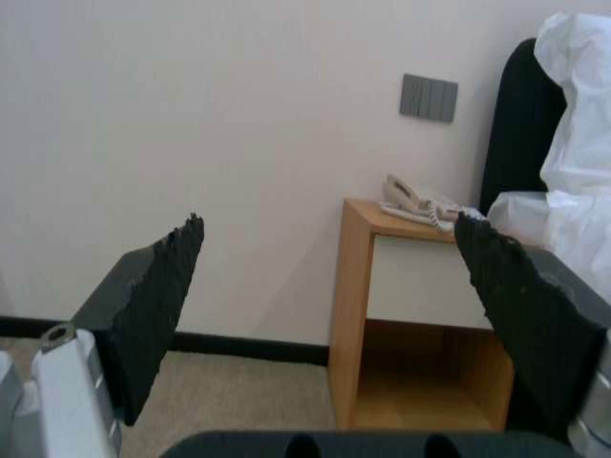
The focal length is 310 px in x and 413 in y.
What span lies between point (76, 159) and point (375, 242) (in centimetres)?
87.7

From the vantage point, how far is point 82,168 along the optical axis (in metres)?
0.91

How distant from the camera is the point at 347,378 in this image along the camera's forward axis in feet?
2.56

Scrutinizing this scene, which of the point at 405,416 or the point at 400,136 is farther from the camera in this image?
the point at 400,136

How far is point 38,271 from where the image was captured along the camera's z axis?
0.95 m

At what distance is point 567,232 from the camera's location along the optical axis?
25.11 inches

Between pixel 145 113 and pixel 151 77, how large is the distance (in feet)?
0.26

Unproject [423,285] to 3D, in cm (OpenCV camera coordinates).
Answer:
(25.6, 9.7, 68.7)

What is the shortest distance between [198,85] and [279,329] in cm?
62.0

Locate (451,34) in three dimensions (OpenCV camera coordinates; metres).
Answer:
(0.421, -0.425, 0.909)

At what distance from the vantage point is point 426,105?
3.087 feet

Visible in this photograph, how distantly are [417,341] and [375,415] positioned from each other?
32.5 cm

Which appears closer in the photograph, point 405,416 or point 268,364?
point 405,416

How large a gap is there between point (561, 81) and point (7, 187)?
5.121 feet

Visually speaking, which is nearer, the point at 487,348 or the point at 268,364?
the point at 487,348

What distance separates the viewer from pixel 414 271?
0.68 meters

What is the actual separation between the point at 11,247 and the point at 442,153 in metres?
1.34

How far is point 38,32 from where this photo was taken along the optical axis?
843 mm

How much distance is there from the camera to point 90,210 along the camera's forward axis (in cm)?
93.1

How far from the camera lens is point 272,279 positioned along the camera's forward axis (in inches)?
39.52

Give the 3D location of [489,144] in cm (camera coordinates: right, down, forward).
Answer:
(53.2, -18.4, 90.8)
